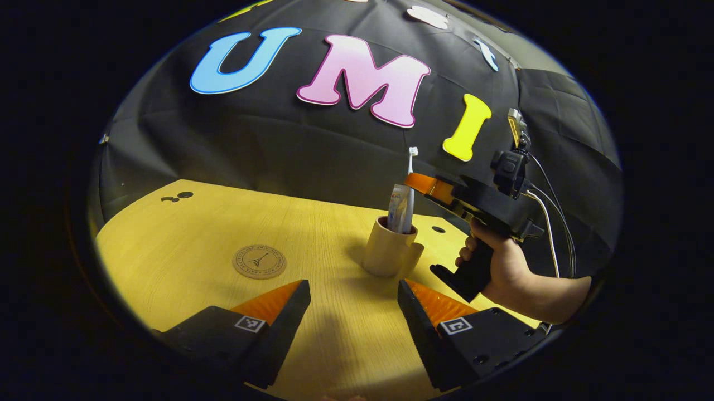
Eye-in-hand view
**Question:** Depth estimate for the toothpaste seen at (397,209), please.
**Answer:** Approximately 258 millimeters.

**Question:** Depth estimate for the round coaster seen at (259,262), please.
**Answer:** Approximately 238 millimeters.

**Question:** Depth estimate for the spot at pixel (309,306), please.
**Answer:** Approximately 186 millimeters.

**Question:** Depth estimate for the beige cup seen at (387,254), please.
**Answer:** Approximately 265 millimeters.

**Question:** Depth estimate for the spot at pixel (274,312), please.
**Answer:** Approximately 84 millimeters.

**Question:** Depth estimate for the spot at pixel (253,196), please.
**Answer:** Approximately 465 millimeters.

